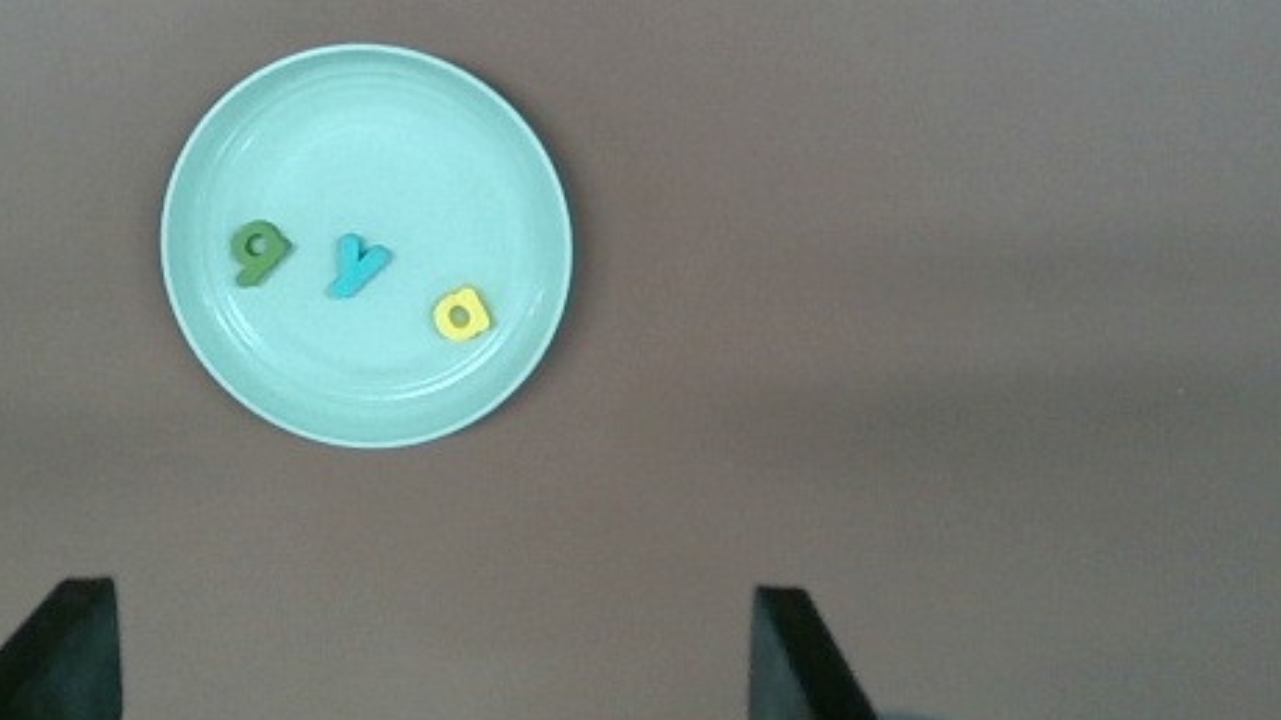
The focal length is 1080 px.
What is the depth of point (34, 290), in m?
0.553
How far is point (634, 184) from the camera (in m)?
0.530
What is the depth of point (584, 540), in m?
0.565
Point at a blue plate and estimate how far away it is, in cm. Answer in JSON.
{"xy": [370, 145], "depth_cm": 52.5}
